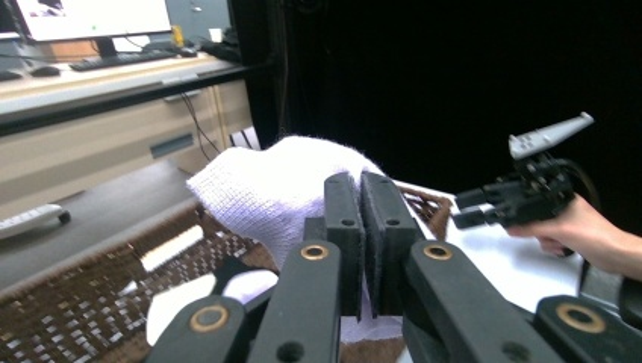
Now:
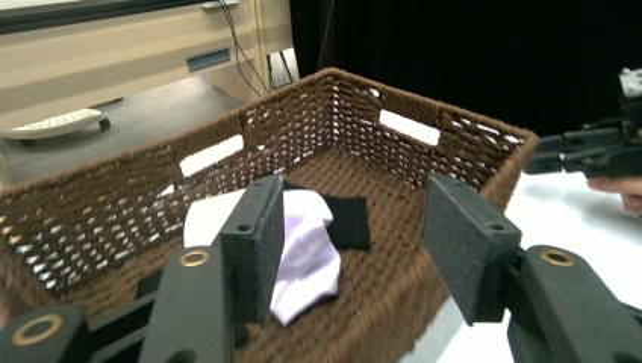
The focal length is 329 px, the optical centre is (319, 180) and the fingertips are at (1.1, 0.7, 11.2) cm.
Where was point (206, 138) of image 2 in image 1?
[166, 233]
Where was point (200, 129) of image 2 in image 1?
[160, 225]
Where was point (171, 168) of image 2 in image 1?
[133, 266]
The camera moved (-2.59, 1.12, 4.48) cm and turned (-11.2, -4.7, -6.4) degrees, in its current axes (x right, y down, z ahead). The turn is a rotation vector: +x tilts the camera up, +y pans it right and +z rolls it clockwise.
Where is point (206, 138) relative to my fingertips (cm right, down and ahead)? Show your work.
In image 1: (166, 233)
Lens distortion: small
Corrected for the turn = (166, 233) rotated by (11.2, 4.7, 6.4) degrees = (197, 152)
Parallax in y = 152 - 138 = 14 px
Pixels from centre = 152 - 180 = -28 px
Depth = (focal length * move down - pixels from centre * move ahead) / parallax = (329 * 1.12 - (-28) * 4.48) / 14 = (368.48 - (-125.44)) / 14 = 493.92 / 14 = 35.3 cm
Right of the camera: about -12.2 cm
Down from the camera: about -4.6 cm
From the fingertips = (right, down, depth) - fingertips = (-12.2, -4.6, 35.3) - (1.1, 0.7, 11.2) = (-13.3, -5.3, 24.1) cm
Is that point where the fingertips would close? no
